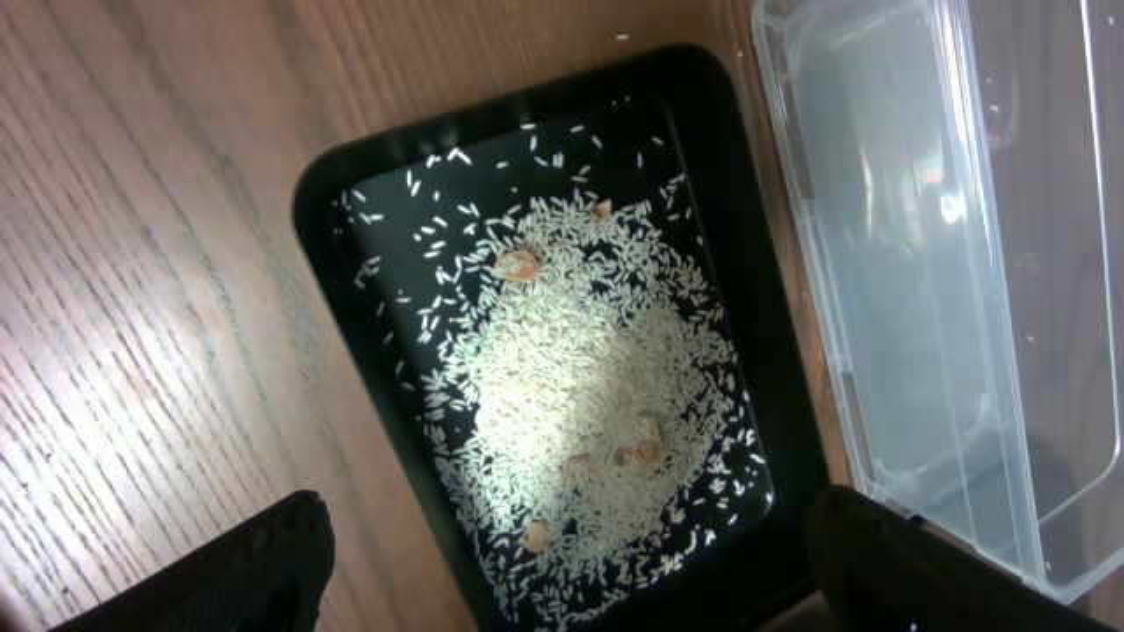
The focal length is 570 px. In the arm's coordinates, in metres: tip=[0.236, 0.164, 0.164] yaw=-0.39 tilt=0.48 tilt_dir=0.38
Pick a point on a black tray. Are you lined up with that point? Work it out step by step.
Black tray: at (743, 578)
Where the gripper would land: (430, 343)
Offset right in the picture ≈ 0.170 m
Offset up in the picture ≈ -0.143 m
Picture right, in the arm's axes = (cos(yaw), sin(yaw)) = (cos(-0.39), sin(-0.39)) = (0.925, -0.380)
Picture up, in the arm's axes = (-sin(yaw), cos(yaw)) = (0.380, 0.925)
Move = offset right × picture right + offset up × picture up = 0.170 × (0.925, -0.380) + (-0.143) × (0.380, 0.925) = (0.103, -0.197) m
Goal = tip + move = (0.236, 0.164) + (0.103, -0.197) = (0.339, -0.033) m
Distance to move = √(0.103² + (-0.197)²) = 0.222 m
Lined up (within 0.02 m)? 0.222 ≥ 0.02, so no
